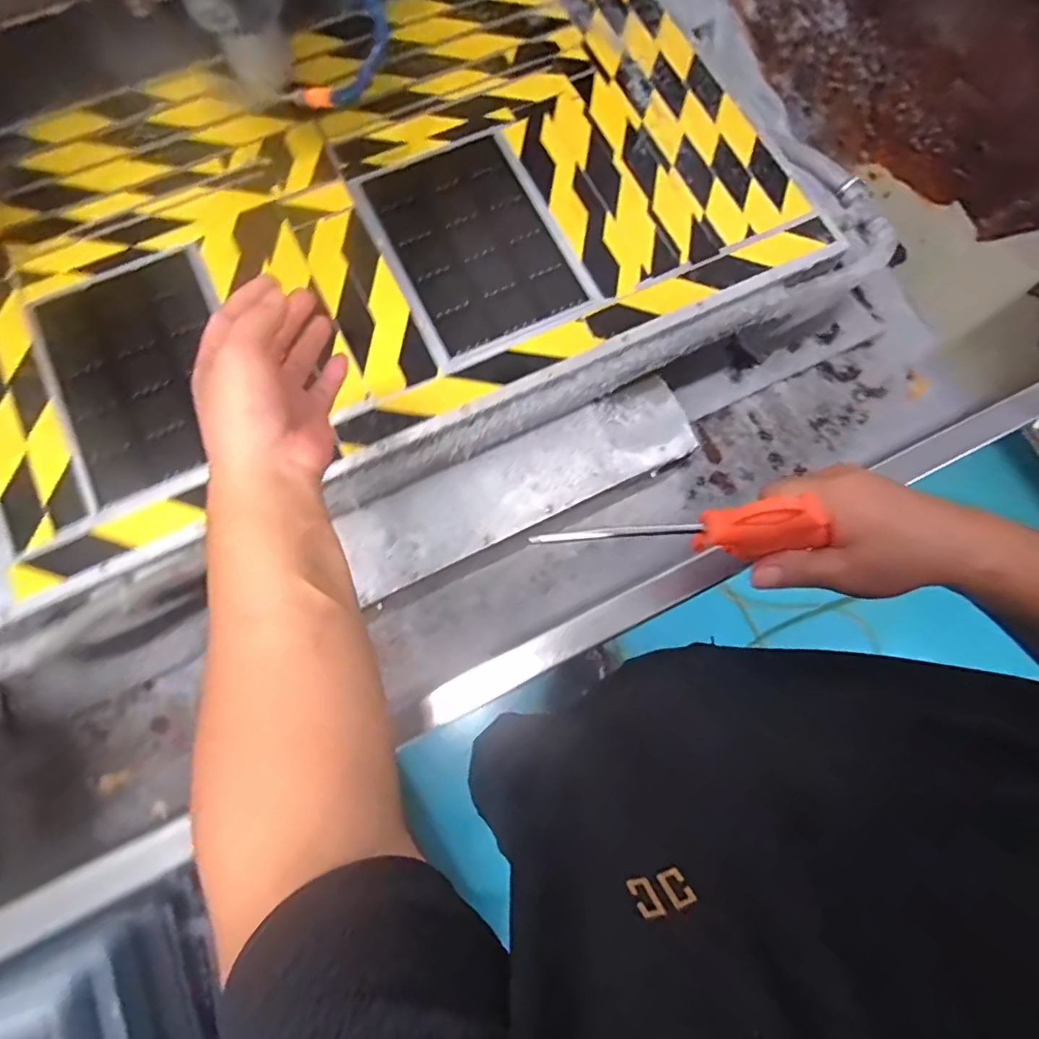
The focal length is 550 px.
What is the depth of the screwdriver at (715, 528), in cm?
30.2
